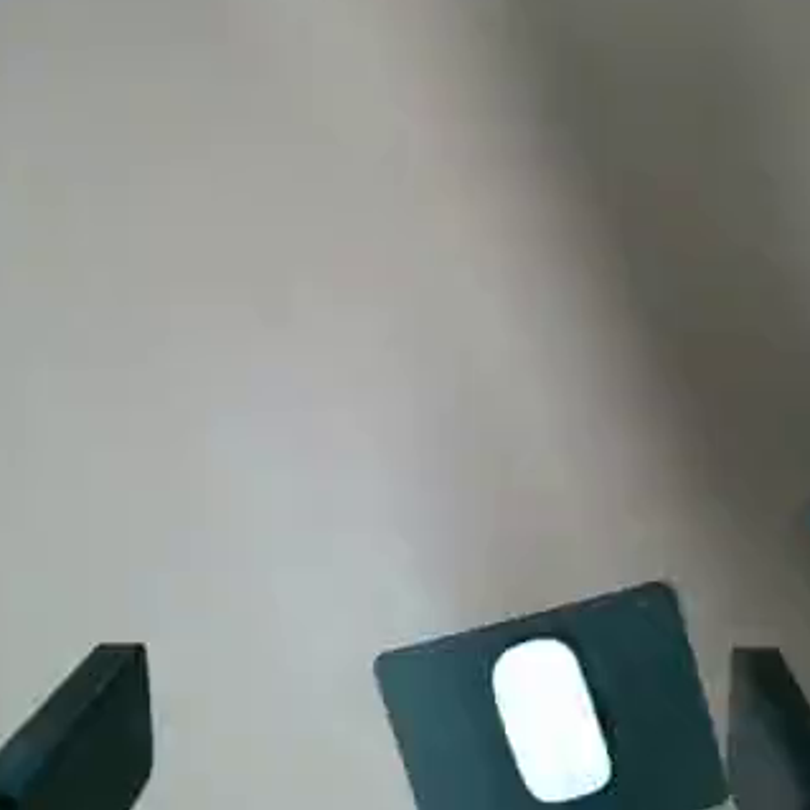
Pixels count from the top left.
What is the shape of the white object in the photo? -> It is an elongated oval with rounded ends.
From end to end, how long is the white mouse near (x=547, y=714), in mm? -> Approximately 113 millimeters
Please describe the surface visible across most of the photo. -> It is a plain, smooth, light grey surface with a shadow on the right side.
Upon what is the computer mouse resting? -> A dark mouse pad
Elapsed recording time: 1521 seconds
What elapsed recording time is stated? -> 1521 seconds
